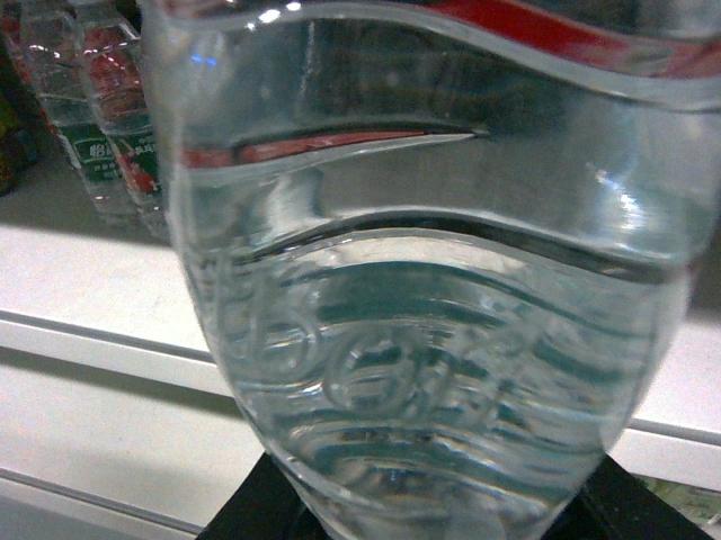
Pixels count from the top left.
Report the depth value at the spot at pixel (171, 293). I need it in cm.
38.9 cm, roughly.
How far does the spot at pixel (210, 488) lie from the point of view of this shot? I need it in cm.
50.1 cm.
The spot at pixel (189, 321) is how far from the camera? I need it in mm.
I'd say 361 mm.
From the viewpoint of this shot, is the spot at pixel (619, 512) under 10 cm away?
Yep.
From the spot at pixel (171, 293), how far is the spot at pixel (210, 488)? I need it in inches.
9.8 in or so.
